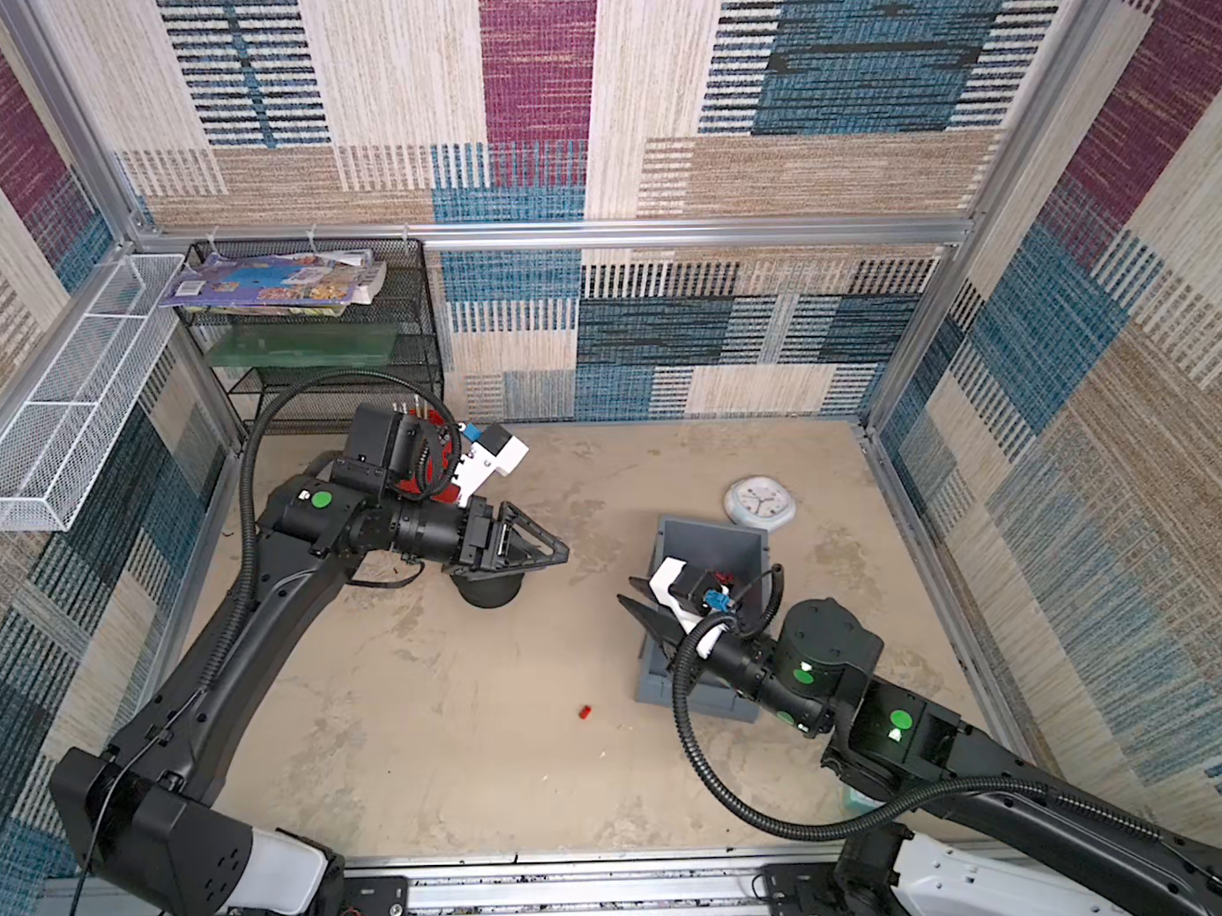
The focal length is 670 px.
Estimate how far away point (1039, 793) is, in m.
0.47
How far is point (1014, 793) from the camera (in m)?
0.47
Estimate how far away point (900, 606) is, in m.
1.00
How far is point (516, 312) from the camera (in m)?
1.09
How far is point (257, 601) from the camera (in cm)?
46.8
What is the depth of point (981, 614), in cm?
100.1
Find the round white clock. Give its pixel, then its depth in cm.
(768, 502), 108.6 cm
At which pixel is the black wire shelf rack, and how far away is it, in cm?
(272, 331), 105.0 cm
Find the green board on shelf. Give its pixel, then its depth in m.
(261, 345), 1.000 m
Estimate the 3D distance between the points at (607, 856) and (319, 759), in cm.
38.1
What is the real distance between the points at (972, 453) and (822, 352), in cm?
28.9
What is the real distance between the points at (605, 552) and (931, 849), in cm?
55.4
